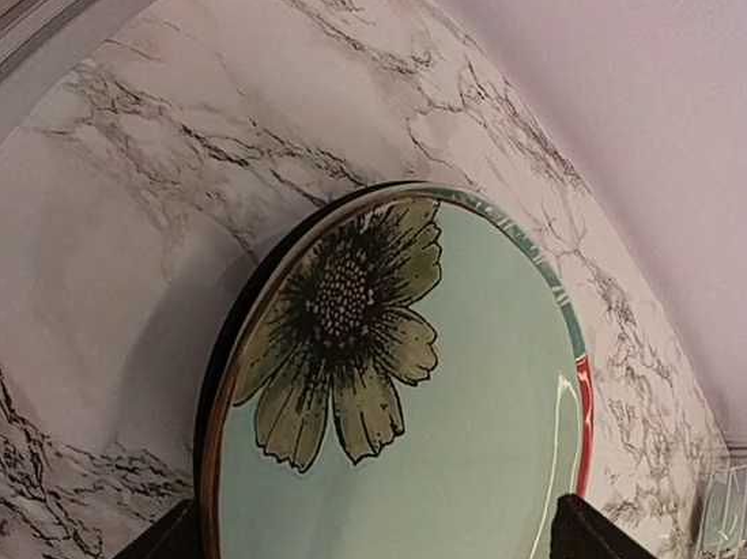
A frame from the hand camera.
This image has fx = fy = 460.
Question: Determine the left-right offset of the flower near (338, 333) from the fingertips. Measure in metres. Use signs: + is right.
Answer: -0.013

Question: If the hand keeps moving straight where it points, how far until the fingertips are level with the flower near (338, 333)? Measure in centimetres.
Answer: 6.7

